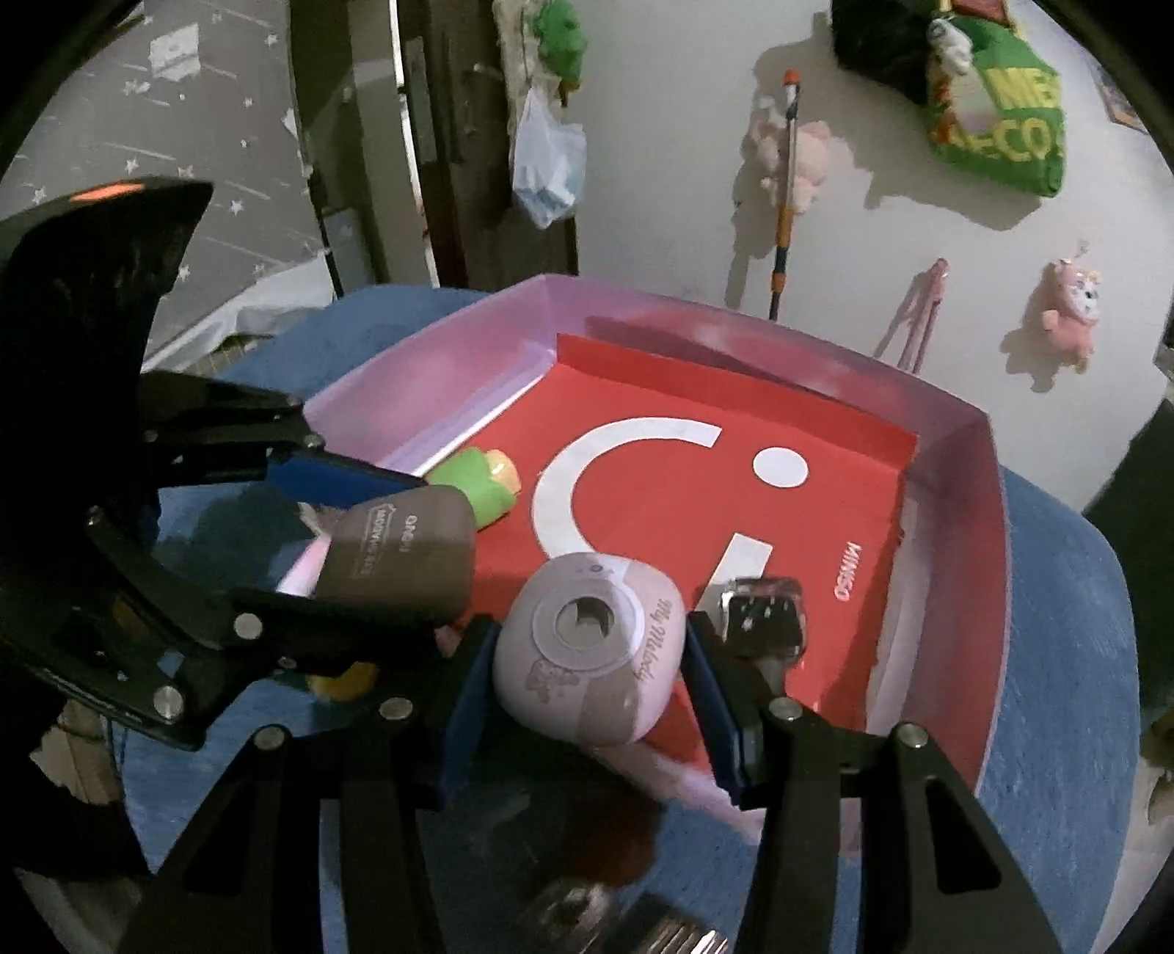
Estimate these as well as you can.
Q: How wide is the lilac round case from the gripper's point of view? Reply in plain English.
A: The span of the lilac round case from edge to edge is 0.045 m.
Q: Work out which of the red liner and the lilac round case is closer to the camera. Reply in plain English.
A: Between the red liner and the lilac round case, the lens is nearest to the lilac round case.
